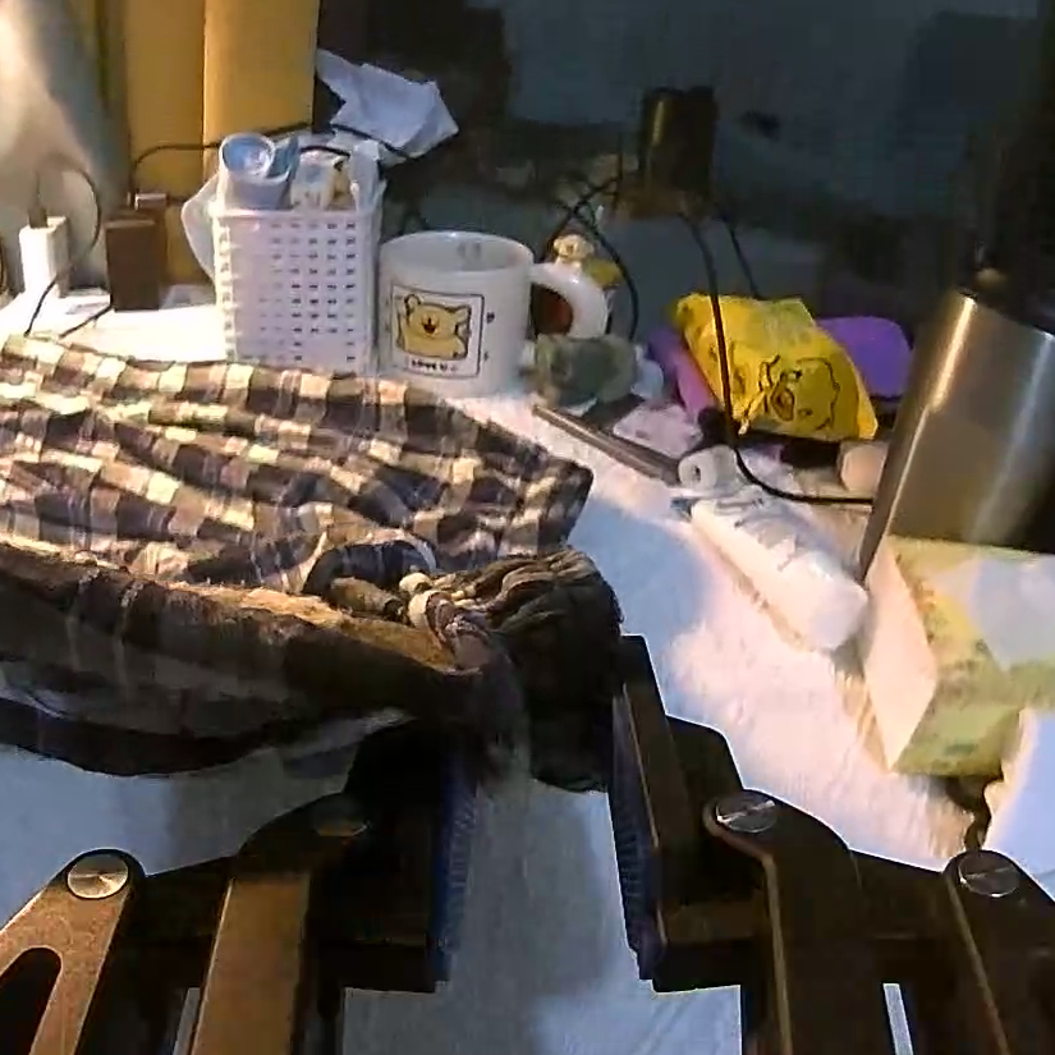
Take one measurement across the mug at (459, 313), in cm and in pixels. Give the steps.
Real span: about 14.2 cm
Edges: (379, 313), (608, 313)
Apparent span = 608 - 379 = 229 px
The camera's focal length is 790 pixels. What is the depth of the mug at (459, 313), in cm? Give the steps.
Distance = focal length * real span / apparent span = 790 * 14.2 / 229 = 49.0 cm
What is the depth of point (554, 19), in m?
0.51
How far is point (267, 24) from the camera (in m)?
0.42
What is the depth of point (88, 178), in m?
0.46
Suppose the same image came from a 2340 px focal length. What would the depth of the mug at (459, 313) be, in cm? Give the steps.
Distance = focal length * real span / apparent span = 2340 * 14.2 / 229 = 145.1 cm
